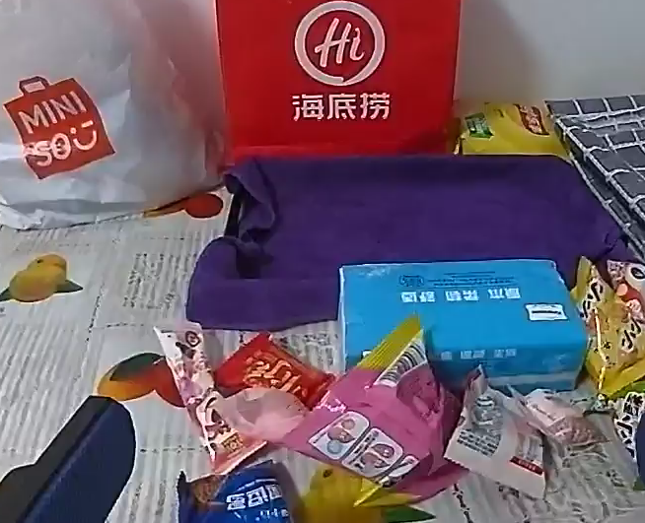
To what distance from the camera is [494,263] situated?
411mm

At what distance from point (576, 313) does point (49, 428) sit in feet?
1.190

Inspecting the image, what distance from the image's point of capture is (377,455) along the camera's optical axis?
0.985ft

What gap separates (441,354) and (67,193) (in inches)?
15.81

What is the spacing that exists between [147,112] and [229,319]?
222 mm

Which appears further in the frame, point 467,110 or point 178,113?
point 467,110

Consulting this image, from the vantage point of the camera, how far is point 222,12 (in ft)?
1.710

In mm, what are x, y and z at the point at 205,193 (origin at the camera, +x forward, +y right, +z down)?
(627, -123, -70)

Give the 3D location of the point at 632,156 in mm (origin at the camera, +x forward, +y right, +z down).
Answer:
(603, 343, -116)

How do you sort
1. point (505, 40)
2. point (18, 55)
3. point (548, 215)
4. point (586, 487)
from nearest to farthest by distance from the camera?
point (586, 487) → point (18, 55) → point (548, 215) → point (505, 40)

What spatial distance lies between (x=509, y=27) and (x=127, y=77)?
43.6 centimetres

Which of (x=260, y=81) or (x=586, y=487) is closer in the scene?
(x=586, y=487)

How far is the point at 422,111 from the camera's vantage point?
0.587 metres

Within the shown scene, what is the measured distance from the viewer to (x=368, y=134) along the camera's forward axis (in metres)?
0.601

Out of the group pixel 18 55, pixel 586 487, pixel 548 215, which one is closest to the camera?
pixel 586 487

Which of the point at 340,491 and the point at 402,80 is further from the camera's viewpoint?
the point at 402,80

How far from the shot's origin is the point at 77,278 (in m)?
0.514

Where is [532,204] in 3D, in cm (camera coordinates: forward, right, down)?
(57.8, 20.9, -5.6)

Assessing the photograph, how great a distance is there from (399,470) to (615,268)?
244 mm

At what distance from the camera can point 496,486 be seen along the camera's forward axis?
33.3cm

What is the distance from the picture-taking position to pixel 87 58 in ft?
1.573

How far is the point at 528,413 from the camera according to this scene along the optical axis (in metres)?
0.337

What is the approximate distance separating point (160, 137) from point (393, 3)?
0.832ft
